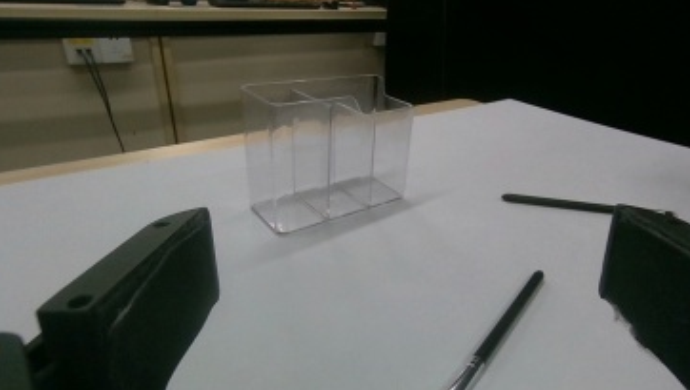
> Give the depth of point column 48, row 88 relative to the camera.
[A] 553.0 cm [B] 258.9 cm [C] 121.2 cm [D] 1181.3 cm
[C]
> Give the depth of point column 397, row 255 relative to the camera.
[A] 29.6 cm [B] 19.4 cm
[A]
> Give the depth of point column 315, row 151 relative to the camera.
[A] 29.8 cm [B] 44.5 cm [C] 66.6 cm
[A]
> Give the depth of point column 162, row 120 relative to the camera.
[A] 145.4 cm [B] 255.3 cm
[A]
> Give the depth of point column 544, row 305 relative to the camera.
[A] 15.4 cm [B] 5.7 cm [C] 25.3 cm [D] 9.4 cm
[C]
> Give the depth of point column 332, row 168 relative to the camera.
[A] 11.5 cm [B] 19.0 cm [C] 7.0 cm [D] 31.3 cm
[D]
